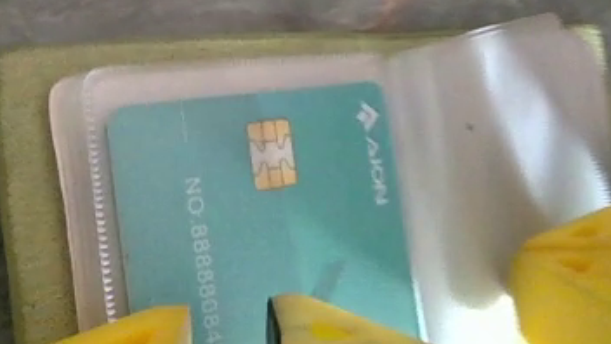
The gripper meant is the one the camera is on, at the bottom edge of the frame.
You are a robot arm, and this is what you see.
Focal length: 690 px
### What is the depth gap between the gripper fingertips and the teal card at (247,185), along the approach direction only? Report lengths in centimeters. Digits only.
2.4

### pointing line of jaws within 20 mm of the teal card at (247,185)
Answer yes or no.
yes

